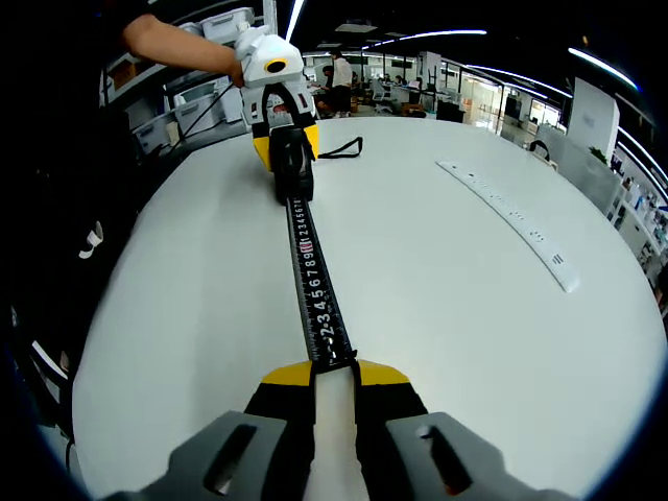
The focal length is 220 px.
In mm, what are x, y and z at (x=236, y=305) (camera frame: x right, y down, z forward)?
(-79, 37, 158)

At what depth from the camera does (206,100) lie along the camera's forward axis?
34.67 inches

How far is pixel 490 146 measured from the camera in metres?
0.475

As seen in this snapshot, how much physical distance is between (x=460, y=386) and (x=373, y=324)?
75 mm

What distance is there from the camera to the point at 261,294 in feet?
0.540

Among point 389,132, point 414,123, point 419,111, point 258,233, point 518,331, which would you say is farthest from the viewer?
point 419,111

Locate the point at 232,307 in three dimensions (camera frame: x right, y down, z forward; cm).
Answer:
(-8.3, 3.9, 15.7)

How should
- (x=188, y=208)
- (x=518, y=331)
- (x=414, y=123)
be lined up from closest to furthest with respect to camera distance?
(x=518, y=331) → (x=188, y=208) → (x=414, y=123)

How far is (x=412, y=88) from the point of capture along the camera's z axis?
3.677m

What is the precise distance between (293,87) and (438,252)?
276 mm

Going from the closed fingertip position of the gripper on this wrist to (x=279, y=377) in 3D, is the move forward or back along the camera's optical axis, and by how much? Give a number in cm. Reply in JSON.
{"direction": "back", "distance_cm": 4.3}

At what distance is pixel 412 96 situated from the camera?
371.2cm

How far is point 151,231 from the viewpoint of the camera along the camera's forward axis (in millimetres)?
246

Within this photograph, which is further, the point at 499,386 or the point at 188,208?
the point at 188,208

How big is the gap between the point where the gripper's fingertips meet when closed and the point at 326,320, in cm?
2.8

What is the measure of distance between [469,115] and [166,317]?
20.328 ft

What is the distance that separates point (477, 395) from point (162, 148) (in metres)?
1.703

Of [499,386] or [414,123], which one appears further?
[414,123]

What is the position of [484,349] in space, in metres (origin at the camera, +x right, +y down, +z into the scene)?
(0.104, 0.064, 0.121)

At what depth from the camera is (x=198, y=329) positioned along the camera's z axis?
0.142 meters

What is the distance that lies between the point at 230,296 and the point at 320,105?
14.022 feet

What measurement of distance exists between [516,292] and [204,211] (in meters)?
0.378

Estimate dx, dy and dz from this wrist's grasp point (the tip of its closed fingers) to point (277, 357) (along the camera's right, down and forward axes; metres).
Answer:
(-0.043, 0.003, 0.004)

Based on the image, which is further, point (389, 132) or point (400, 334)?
point (389, 132)

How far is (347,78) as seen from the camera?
2.702 m

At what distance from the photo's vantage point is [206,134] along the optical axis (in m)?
0.963

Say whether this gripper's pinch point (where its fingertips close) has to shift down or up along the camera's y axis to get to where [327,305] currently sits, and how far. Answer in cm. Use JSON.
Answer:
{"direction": "up", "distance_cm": 3.0}
